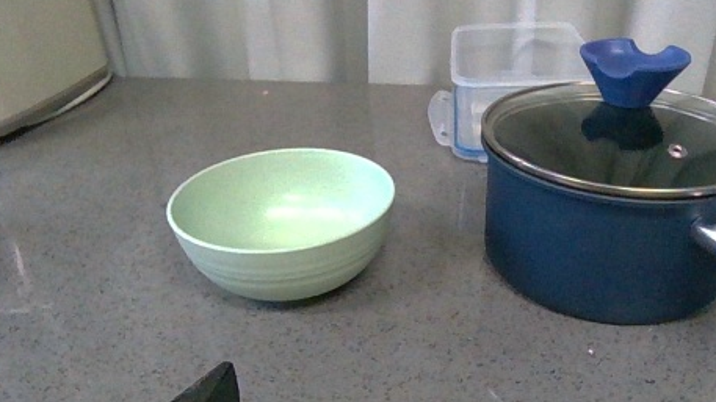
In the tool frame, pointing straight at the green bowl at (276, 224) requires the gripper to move down.
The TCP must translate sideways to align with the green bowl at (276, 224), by 0.114 m left.
